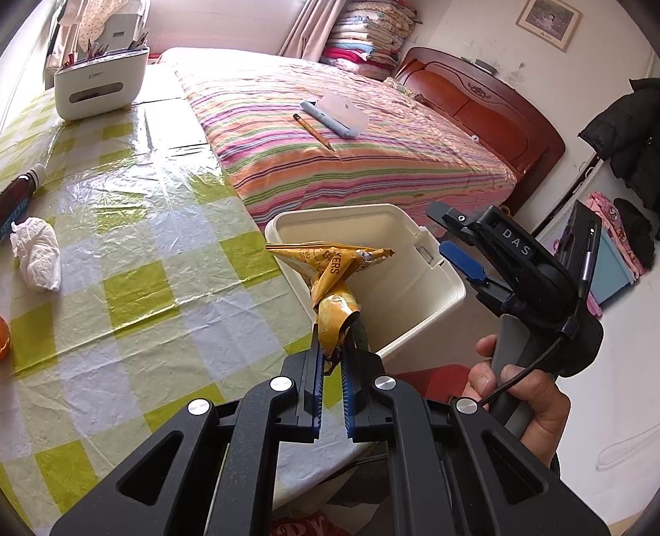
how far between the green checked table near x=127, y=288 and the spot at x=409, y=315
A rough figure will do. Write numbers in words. thirty-six centimetres
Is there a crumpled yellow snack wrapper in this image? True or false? true
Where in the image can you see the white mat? not found
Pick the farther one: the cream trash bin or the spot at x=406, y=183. the spot at x=406, y=183
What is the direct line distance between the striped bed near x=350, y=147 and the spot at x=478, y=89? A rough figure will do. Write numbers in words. two hundred ten centimetres
